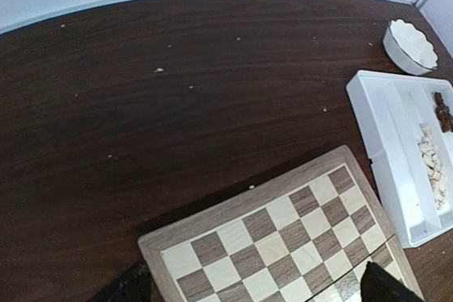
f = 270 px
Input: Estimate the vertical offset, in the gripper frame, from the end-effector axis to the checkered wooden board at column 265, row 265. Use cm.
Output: 15 cm down.
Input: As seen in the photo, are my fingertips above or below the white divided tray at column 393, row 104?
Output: Below.
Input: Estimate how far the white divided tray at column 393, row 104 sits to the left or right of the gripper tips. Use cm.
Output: 24 cm right.
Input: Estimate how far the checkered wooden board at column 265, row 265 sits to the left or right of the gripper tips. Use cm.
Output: 1 cm right.
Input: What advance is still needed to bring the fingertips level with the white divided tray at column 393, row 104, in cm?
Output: 35 cm.
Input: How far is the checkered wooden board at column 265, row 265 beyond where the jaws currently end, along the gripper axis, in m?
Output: 0.13 m.
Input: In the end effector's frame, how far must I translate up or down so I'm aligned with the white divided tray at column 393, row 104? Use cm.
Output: 3 cm down.
